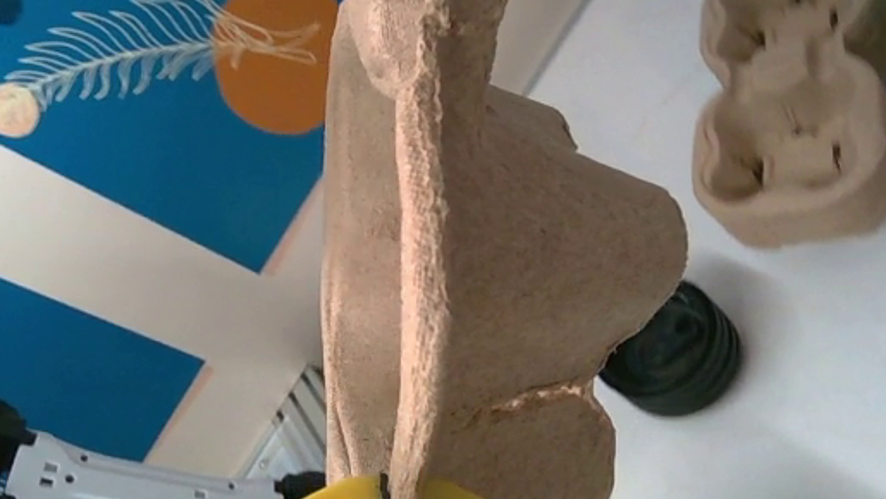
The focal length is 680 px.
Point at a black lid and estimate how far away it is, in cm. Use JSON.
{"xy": [680, 362], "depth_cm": 44.9}
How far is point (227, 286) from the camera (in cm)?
78.9
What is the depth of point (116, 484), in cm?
48.3
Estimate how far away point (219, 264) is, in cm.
77.5
